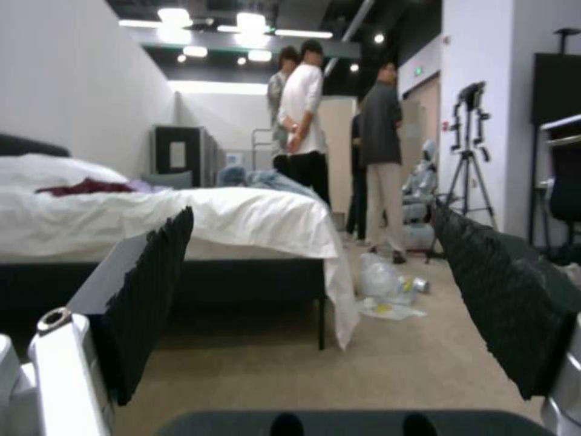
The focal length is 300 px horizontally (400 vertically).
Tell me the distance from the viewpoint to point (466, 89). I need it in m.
About 2.56 m.
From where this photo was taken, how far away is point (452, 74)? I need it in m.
About 4.19 m.
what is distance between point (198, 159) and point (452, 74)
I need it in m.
About 3.85 m.
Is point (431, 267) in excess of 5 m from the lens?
No.
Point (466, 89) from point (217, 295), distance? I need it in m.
About 2.48 m.
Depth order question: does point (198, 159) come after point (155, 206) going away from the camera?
Yes.
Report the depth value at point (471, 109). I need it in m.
About 2.52 m.
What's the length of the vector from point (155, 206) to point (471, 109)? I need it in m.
About 2.54 m.
